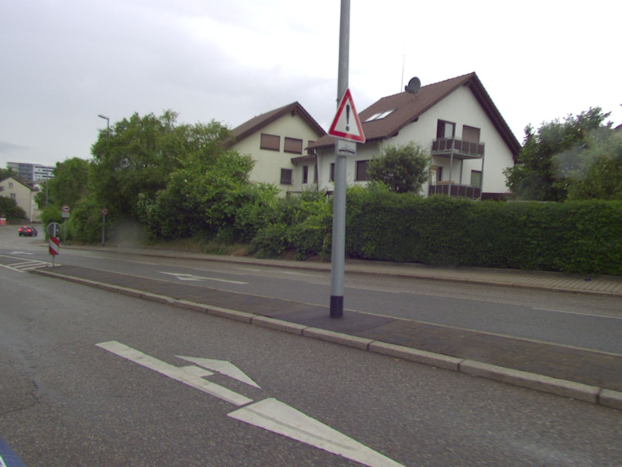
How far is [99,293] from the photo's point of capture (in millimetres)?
9936

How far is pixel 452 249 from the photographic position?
14.7 meters

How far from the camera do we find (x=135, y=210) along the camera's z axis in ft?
102

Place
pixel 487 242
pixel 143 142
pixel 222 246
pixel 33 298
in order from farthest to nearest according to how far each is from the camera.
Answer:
pixel 143 142, pixel 222 246, pixel 487 242, pixel 33 298

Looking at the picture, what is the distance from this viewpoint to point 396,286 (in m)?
11.6

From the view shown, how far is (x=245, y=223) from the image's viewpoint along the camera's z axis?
22.6 metres

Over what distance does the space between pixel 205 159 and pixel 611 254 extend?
22672mm

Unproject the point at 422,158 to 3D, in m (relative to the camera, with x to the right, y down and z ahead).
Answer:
(5.28, -3.43, 20.03)

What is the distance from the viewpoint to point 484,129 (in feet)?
102

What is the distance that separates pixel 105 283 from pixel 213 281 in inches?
105

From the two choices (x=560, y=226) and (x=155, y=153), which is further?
(x=155, y=153)

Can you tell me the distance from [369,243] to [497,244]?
16.3 ft

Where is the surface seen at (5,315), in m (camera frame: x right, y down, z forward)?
(-5.21, 1.35, 7.62)

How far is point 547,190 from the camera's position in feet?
70.1

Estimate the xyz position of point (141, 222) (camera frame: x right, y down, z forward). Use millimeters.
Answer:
(-11861, -759, 30686)

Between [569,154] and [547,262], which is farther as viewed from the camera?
[569,154]

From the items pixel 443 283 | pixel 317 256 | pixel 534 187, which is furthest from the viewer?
pixel 534 187

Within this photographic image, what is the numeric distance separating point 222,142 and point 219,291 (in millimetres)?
21353

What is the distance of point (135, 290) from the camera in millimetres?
9649

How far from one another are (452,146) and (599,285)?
1751cm

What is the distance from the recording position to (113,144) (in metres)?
32.2

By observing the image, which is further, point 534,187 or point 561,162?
point 534,187

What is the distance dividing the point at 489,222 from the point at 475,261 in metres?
1.41
